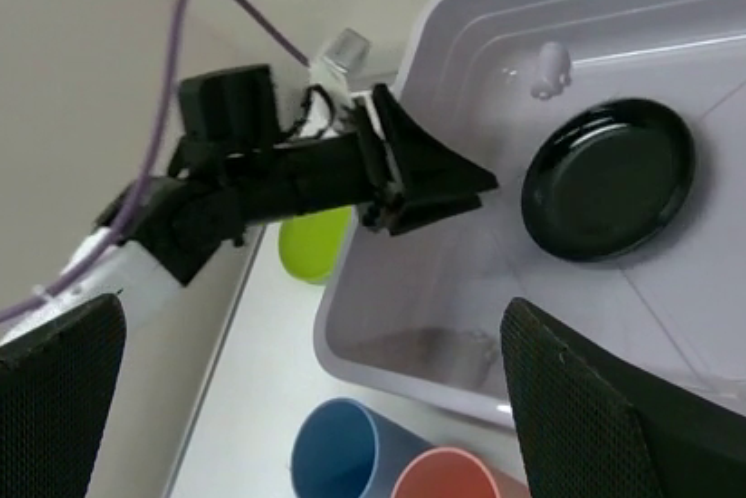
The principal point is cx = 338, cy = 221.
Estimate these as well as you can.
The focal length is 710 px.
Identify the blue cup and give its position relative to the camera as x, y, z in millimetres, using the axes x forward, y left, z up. (566, -8, -191)
